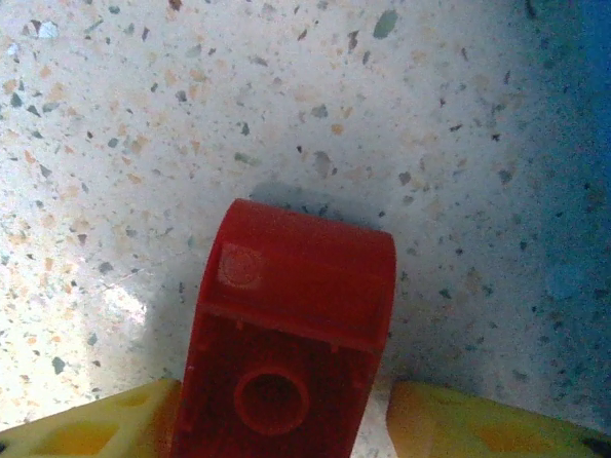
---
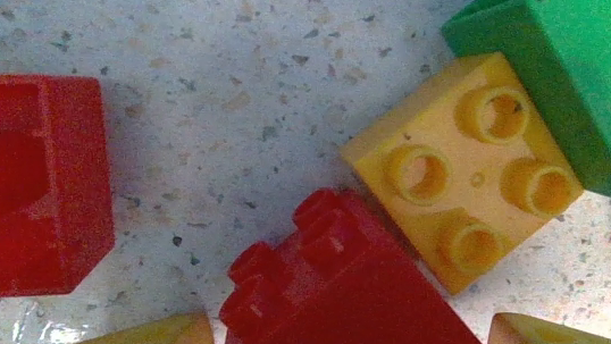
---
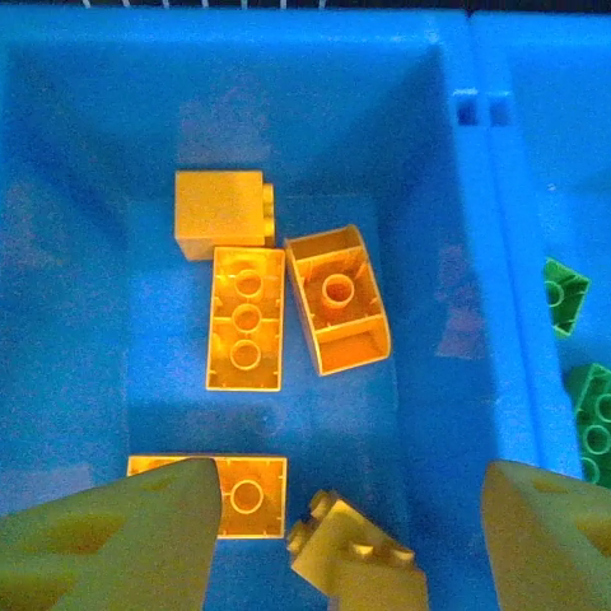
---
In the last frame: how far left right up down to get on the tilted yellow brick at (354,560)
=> 0.1 inches right and 3.6 inches down.
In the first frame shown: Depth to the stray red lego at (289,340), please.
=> Around 3.0 inches.
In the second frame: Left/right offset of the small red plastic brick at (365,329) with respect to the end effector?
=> 0.1 inches right.
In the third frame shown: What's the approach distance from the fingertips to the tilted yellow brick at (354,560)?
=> Around 2.0 inches.
